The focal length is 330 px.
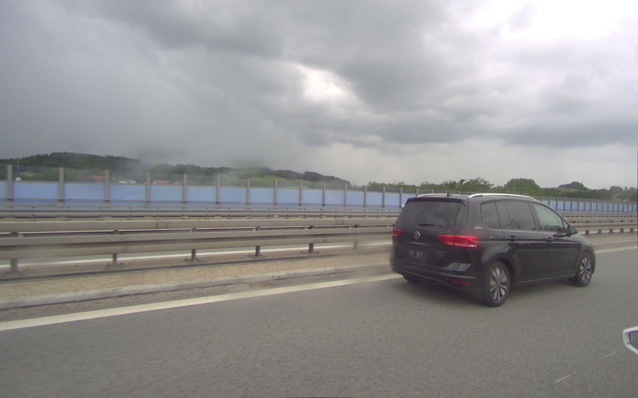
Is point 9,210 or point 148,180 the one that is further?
point 148,180

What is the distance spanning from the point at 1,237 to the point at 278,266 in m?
4.51

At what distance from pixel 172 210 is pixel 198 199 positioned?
7.42 feet

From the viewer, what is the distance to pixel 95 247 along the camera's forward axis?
17.7ft

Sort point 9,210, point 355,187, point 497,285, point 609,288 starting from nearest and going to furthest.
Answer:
1. point 497,285
2. point 609,288
3. point 9,210
4. point 355,187

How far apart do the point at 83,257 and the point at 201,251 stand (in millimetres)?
2348

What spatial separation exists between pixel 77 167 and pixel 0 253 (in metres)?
15.4

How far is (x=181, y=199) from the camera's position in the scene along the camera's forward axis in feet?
66.0

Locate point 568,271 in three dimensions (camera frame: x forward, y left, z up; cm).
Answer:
(735, -556, -152)

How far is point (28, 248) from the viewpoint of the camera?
4951mm

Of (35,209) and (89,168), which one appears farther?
(89,168)

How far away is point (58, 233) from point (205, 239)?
2.36 metres

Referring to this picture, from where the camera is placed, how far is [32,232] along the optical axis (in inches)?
217

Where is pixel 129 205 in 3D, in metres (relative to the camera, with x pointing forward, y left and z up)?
(17.46, 10.23, -0.22)

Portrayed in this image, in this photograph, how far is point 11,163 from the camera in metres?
16.3

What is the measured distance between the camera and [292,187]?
943 inches

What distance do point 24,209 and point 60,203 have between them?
1.36 metres

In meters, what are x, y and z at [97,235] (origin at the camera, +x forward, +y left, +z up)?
(5.34, 3.65, -0.54)

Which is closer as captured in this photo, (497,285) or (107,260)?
(497,285)

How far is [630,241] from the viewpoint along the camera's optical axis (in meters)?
14.0

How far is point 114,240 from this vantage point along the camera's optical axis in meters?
5.56

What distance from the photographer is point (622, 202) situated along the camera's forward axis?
55792 millimetres

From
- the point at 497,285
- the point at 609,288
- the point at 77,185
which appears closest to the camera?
the point at 497,285
